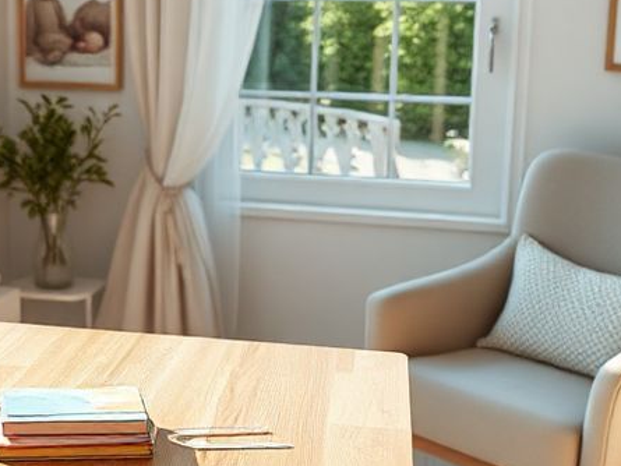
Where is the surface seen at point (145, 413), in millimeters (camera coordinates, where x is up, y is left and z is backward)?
(-211, 192, -1428)

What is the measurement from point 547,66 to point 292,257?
0.96m

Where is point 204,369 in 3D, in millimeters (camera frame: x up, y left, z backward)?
(-191, 149, -1728)

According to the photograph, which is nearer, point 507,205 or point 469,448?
point 469,448

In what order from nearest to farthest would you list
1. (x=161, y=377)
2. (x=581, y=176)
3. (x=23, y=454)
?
(x=23, y=454) < (x=161, y=377) < (x=581, y=176)

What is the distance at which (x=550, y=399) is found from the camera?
294 cm

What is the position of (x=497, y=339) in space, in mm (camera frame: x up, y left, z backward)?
(-281, -485, -3319)

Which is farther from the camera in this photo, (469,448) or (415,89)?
(415,89)

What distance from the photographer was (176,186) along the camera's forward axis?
3792 millimetres

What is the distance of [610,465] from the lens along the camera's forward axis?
2790mm

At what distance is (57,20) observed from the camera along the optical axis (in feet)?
12.9

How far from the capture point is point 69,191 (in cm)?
389

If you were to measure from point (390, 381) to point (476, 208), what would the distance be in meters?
2.20

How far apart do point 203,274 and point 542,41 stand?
3.96ft

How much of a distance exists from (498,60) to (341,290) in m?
0.85

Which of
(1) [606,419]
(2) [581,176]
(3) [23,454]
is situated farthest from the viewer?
(2) [581,176]

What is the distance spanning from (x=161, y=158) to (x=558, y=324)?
1.32 metres

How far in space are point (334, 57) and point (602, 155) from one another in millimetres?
882

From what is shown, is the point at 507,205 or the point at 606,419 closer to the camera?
the point at 606,419

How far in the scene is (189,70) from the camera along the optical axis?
3.75m

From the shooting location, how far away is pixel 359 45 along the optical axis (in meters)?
3.86

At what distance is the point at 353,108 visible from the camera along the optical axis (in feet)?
12.8

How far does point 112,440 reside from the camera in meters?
1.39
